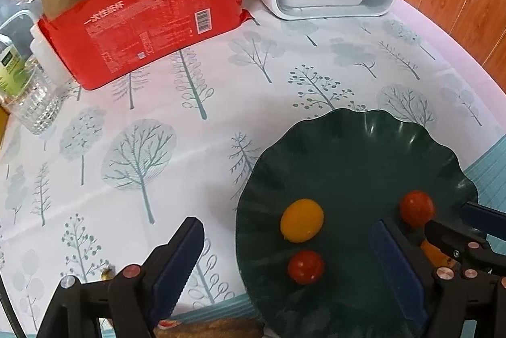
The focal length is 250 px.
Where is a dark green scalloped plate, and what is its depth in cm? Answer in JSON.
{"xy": [355, 163], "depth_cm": 23.3}
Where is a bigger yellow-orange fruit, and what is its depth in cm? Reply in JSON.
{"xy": [301, 221], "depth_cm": 18.4}
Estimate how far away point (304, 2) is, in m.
0.35
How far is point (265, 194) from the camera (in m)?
0.20
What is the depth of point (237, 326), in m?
0.15
